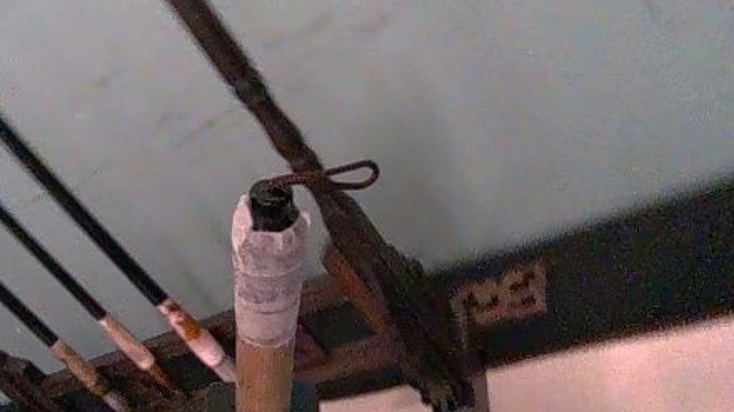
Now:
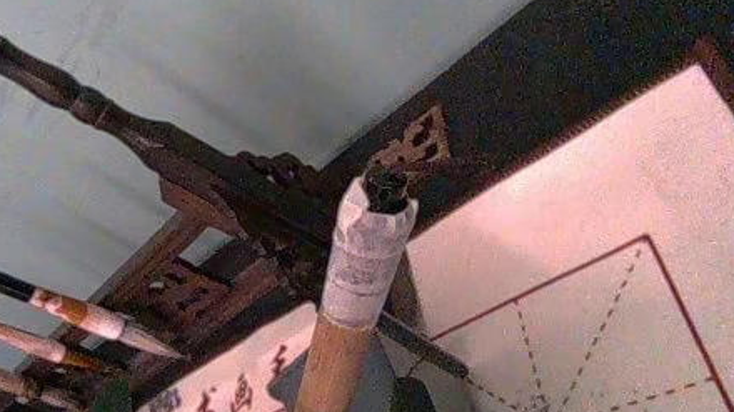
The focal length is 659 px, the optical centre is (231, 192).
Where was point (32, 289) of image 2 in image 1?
[164, 297]
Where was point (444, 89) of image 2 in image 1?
[550, 254]
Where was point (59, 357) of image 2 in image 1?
[147, 365]
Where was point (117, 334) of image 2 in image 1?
[216, 363]
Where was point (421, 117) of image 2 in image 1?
[522, 270]
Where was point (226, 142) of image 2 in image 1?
hidden
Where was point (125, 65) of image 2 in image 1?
hidden
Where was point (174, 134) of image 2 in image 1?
[356, 211]
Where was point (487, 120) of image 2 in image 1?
[589, 291]
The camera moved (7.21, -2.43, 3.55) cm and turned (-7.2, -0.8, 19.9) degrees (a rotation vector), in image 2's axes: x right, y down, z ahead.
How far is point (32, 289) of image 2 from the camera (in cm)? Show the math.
Match in image 1: (164, 297)
Lens distortion: small
Corrected for the turn = (164, 297) rotated by (7.2, 0.8, -19.9) degrees = (199, 230)
Parallax in x = 199 - 32 = 167 px
Pixels from centre = 199 - 231 = -32 px
Depth = (focal length · move right - pixels from centre · move ahead) / parallax = (659 · 7.21 - (-32) · 3.55) / 167 = (4751.39 - (-113.6)) / 167 = 4864.99 / 167 = 29.1 cm
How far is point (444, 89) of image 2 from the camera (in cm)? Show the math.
Match in image 1: (550, 254)
Lens distortion: small
Corrected for the turn = (550, 254) rotated by (7.2, 0.8, -19.9) degrees = (551, 57)
Parallax in x = 551 - 444 = 107 px
Pixels from centre = 551 - 231 = 320 px
Depth = (focal length · move right - pixels from centre · move ahead) / parallax = (659 · 7.21 - 320 · 3.55) / 107 = (4751.39 - 1136) / 107 = 3615.39 / 107 = 33.8 cm
